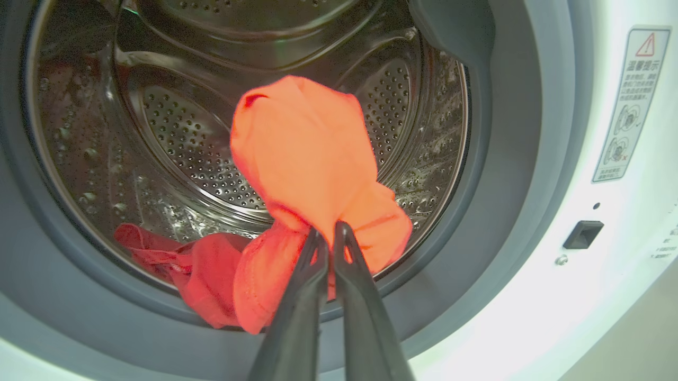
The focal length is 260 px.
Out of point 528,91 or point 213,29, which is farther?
point 213,29

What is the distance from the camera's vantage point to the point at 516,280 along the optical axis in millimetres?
181

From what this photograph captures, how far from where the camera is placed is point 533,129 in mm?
126

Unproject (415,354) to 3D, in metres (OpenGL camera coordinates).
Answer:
(0.060, -0.120, -0.202)

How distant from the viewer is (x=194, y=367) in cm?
18.5

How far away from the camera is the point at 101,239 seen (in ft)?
0.659

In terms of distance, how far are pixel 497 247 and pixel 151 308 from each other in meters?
0.258

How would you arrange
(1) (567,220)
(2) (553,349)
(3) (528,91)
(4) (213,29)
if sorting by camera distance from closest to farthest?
1. (3) (528,91)
2. (1) (567,220)
3. (2) (553,349)
4. (4) (213,29)

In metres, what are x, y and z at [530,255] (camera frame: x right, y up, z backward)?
(0.126, -0.034, -0.167)

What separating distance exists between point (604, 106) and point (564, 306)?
5.98 inches

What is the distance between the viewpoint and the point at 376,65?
39.2 cm

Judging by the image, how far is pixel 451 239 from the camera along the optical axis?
192mm

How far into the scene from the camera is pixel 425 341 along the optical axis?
0.195m

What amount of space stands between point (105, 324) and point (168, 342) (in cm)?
4.4

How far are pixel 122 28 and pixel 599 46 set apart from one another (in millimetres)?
481

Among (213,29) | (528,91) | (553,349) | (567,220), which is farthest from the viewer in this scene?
(213,29)

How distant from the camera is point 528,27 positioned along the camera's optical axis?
10.1 centimetres

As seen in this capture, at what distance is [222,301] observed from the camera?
0.217 meters

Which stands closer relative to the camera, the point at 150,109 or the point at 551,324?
the point at 551,324

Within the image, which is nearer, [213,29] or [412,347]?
[412,347]

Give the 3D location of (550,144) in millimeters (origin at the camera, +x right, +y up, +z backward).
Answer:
(104, 30, -124)

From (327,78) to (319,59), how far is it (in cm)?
2.9

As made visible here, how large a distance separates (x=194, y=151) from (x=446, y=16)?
431 millimetres
